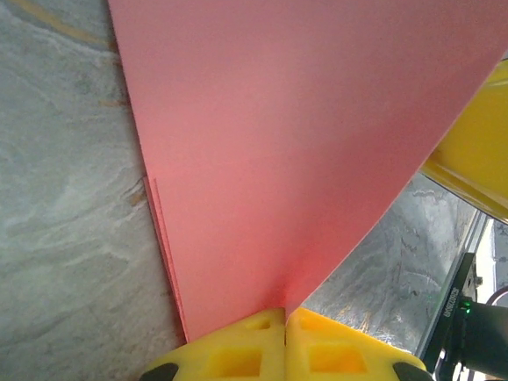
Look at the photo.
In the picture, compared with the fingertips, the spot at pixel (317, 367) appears lower.
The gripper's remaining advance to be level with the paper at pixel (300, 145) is 3.8 centimetres.
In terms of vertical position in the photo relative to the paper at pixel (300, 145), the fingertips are further down.
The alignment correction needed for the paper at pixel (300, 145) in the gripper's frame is 0.5 centimetres to the right and 3.9 centimetres up.
